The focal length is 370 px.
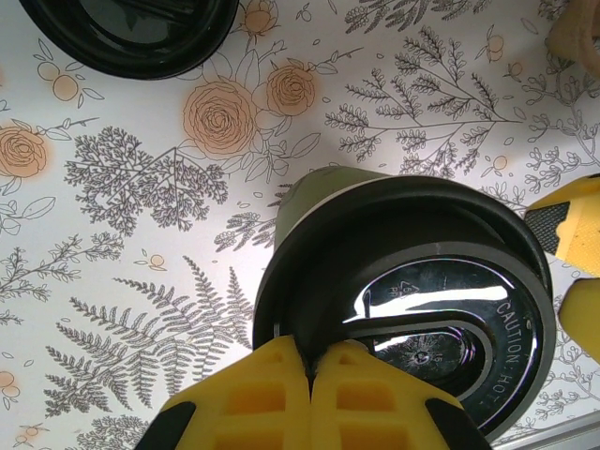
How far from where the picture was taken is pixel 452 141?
0.726 ft

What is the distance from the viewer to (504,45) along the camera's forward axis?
20.8cm

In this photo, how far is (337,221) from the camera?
0.089 m

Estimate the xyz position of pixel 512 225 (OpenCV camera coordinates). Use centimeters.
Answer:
(5.5, 0.0, 9.5)

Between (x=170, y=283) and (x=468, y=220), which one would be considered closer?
(x=468, y=220)

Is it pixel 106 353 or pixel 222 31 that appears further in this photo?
pixel 106 353

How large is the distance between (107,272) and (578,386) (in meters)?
0.370

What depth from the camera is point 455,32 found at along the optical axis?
20.3 cm

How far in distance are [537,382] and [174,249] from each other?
0.186 m

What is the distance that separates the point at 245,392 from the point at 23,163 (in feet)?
0.636

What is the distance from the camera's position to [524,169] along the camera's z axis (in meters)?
0.234

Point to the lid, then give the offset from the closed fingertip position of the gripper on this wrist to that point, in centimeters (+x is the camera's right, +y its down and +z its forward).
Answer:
[421,292], offset (2.7, -1.8, -0.5)

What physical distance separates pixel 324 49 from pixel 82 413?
27.6 centimetres

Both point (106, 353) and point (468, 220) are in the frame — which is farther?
point (106, 353)

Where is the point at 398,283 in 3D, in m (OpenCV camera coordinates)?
(0.023, 0.014, 0.087)

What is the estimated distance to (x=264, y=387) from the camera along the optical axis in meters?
0.071

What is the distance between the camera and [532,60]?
213mm

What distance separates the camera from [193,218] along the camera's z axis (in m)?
0.213
